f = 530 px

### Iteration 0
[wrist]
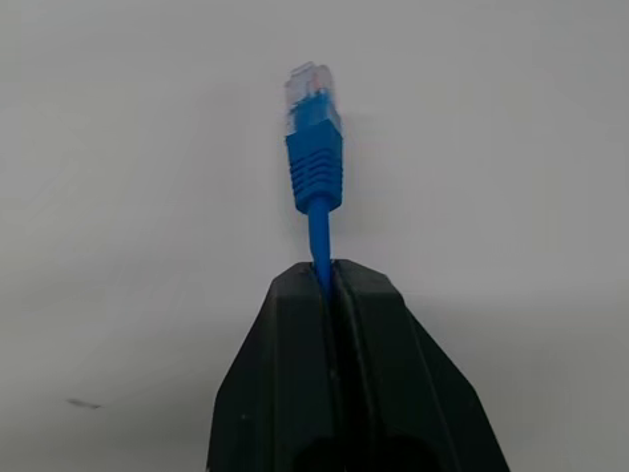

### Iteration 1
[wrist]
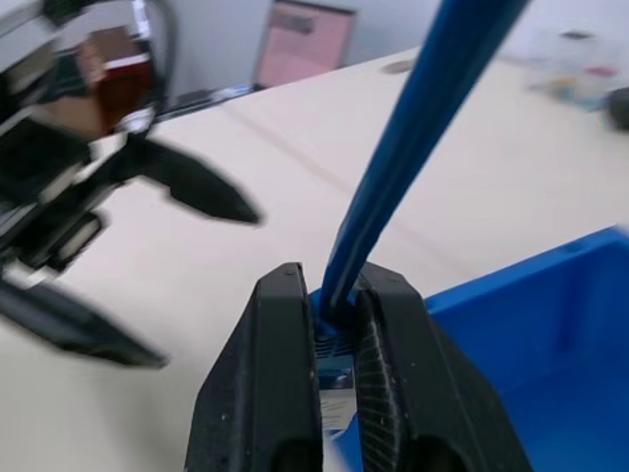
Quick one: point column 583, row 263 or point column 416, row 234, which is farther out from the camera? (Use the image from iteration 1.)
Point column 416, row 234
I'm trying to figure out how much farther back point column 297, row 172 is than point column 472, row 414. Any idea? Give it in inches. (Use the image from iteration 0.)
Around 2.0 inches
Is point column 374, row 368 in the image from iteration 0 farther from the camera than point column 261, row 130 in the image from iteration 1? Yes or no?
No
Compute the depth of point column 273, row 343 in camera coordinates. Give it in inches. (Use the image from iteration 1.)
Around 2.7 inches
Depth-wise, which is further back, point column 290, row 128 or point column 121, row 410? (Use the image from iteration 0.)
Point column 290, row 128
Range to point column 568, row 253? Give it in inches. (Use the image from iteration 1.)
Around 10.3 inches
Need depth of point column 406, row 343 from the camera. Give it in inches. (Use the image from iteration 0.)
Around 2.8 inches
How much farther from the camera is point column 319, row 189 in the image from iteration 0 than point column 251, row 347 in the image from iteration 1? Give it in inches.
1.5 inches
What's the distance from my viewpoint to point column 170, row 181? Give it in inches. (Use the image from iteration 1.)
Around 9.1 inches
